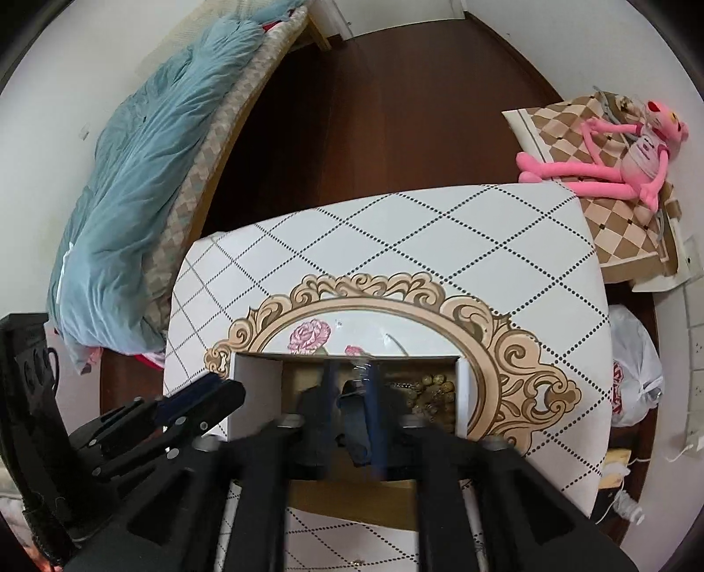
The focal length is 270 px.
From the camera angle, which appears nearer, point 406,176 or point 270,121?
point 406,176

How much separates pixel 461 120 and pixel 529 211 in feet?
2.754

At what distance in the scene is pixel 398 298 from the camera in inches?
9.50

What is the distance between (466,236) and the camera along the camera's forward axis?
231mm

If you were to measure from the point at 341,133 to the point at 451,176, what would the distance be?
1.677ft

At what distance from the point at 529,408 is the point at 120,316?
57.6 centimetres

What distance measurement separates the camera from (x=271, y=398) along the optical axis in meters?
0.241

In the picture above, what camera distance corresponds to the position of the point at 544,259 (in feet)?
0.644

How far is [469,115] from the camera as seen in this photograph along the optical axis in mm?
773

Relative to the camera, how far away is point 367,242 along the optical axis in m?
0.268

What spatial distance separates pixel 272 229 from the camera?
32.5 cm

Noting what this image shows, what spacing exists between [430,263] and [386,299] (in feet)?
0.171

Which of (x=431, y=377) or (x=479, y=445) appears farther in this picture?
(x=431, y=377)

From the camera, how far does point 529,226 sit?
210 mm

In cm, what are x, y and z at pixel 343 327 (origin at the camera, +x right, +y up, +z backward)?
(-0.6, -2.6, -25.5)

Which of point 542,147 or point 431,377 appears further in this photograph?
point 542,147

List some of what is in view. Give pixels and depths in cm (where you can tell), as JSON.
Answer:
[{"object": "table", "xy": [396, 229], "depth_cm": 26.0}, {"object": "pink plush toy", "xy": [634, 150]}, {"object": "thin metal chain", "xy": [401, 385]}, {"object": "cardboard box", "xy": [258, 392], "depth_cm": 22.5}, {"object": "teal blanket", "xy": [145, 176], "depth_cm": 40.4}, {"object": "tan beaded bracelet", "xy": [436, 390]}]

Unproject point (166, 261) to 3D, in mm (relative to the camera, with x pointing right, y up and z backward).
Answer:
(-384, 79, -471)
